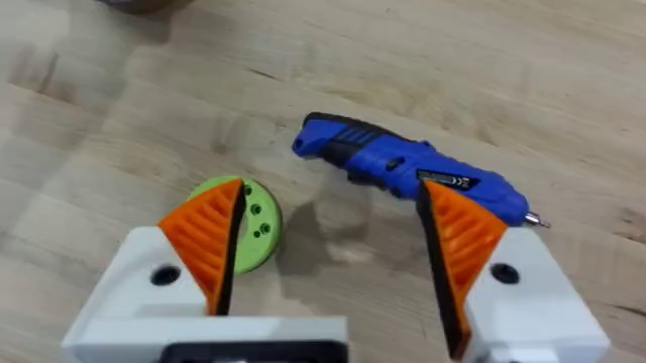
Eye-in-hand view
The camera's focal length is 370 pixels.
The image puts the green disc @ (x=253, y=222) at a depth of 31.7 cm.
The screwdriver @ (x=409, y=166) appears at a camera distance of 29.0 cm.
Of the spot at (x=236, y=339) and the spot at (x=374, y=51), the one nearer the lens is the spot at (x=236, y=339).
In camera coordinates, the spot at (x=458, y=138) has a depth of 34.0 cm.
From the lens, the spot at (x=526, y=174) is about 33.0 cm away.
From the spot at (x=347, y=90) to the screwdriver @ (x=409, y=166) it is 11.0 cm.
